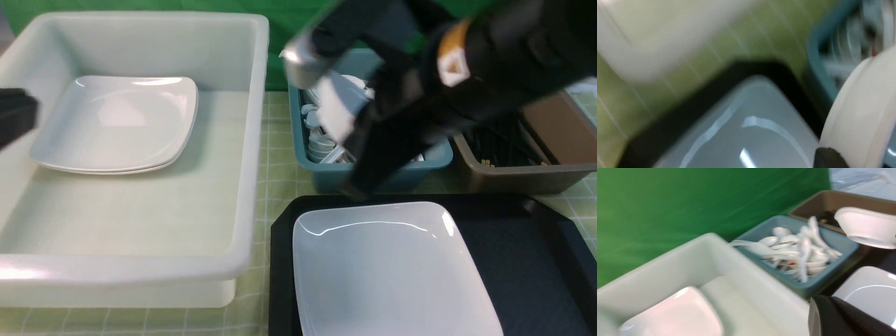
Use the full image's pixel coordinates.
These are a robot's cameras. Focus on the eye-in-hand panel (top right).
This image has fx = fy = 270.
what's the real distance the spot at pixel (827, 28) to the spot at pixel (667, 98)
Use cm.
roughly 22.0 cm
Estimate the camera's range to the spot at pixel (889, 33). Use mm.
roughly 388 mm
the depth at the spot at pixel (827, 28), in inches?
roughly 13.0 in
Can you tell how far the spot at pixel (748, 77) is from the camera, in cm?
roughly 37.7 cm
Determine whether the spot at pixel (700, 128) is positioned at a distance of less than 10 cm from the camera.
no
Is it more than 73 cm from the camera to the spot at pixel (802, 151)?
no
